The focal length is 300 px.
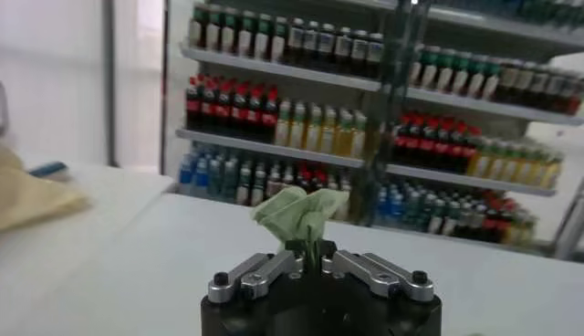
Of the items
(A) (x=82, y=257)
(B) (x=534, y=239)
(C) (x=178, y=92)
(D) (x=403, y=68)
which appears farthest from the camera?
(B) (x=534, y=239)

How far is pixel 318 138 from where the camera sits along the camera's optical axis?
1411 millimetres

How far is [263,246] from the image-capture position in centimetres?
52.0

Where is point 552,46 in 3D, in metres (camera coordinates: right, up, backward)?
(1.227, 0.596, -1.407)

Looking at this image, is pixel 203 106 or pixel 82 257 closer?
pixel 82 257

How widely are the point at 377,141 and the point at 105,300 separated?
1.167 meters

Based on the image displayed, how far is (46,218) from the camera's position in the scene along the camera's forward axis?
1.581 feet

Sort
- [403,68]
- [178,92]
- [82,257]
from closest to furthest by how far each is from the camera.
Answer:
[82,257] < [403,68] < [178,92]

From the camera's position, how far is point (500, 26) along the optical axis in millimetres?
1285

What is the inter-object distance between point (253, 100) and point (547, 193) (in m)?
1.491

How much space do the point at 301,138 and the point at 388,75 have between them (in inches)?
18.30

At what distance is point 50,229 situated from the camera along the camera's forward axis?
1.504ft

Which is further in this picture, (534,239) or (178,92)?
(534,239)

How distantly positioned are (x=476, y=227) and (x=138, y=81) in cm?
224.9

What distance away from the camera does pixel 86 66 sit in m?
1.886

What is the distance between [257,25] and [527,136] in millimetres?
1570

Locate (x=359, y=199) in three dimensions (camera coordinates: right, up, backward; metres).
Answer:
(0.322, -0.128, -1.449)

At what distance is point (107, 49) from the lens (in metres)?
1.906

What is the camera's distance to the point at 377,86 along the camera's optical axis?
134.2cm

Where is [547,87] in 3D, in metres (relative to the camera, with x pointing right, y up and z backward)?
(1.157, 0.388, -1.353)

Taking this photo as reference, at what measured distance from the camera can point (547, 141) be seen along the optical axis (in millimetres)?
1575

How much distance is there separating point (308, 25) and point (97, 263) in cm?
122.1

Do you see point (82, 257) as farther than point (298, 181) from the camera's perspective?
No
